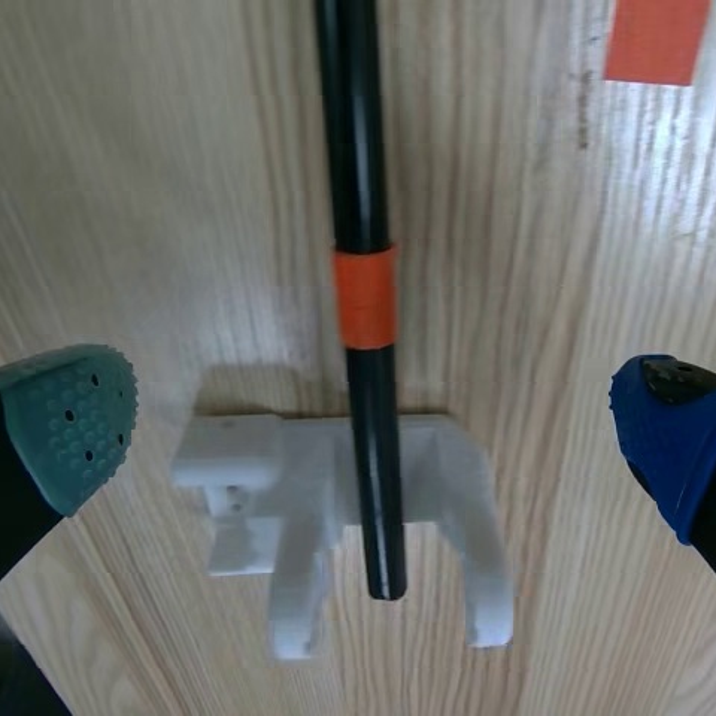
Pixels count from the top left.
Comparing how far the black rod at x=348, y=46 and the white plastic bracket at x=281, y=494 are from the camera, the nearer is the black rod.
